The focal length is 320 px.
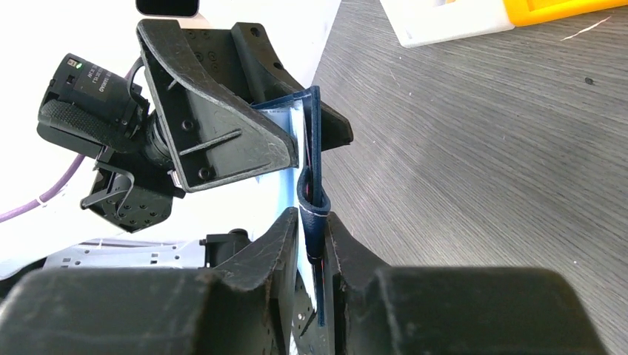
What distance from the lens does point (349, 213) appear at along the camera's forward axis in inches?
16.39

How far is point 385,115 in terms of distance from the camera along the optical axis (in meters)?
0.38

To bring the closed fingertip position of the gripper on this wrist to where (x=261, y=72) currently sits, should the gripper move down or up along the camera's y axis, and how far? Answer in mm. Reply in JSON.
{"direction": "up", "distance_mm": 82}

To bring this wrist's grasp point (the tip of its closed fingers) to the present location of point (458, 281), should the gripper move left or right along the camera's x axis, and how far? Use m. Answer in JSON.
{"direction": "right", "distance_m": 0.018}

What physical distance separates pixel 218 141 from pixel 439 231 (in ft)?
0.67

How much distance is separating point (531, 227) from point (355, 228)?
0.697 ft

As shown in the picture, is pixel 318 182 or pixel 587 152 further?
pixel 587 152

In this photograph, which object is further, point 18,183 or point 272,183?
point 18,183

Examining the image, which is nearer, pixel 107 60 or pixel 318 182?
pixel 318 182

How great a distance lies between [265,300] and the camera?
2.52 inches

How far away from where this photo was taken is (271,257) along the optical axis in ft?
0.29

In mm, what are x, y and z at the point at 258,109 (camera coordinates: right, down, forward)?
(-29, -36, 164)

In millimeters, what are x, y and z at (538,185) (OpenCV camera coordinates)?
(148, 5, 212)

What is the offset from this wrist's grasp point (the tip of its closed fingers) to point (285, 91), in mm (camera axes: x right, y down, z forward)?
(-15, -68, 38)

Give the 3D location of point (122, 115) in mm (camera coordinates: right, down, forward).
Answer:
(-144, -47, 237)

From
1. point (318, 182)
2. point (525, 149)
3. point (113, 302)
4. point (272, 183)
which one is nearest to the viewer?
point (113, 302)

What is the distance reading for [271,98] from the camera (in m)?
0.20

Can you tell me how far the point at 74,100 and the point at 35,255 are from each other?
0.714 ft

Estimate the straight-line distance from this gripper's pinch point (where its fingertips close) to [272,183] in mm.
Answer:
35

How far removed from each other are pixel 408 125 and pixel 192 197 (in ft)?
1.86

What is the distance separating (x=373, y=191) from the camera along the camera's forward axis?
37.7cm

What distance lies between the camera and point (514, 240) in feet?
0.72

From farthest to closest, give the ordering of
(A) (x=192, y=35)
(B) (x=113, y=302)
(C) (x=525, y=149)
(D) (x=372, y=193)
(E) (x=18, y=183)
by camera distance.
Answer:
1. (E) (x=18, y=183)
2. (D) (x=372, y=193)
3. (C) (x=525, y=149)
4. (A) (x=192, y=35)
5. (B) (x=113, y=302)

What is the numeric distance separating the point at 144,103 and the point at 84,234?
0.16 meters

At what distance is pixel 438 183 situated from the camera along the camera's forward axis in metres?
0.29

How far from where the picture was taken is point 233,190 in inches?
30.26

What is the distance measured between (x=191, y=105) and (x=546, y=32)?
0.24m
